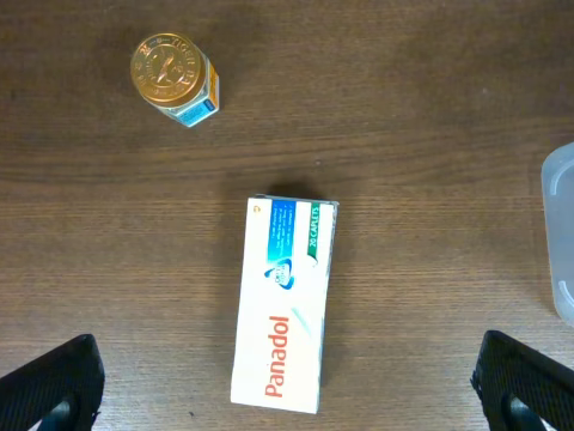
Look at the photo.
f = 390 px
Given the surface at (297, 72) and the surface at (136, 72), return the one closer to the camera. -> The surface at (136, 72).
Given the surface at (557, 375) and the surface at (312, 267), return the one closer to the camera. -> The surface at (557, 375).
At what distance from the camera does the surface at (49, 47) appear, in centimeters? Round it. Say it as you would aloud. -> Twenty-seven centimetres.
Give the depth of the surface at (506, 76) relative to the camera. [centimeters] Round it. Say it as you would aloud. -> Twenty-five centimetres.
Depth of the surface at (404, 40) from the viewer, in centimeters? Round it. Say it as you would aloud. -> Twenty-five centimetres.
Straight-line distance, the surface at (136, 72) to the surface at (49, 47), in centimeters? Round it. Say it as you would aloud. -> Eleven centimetres.
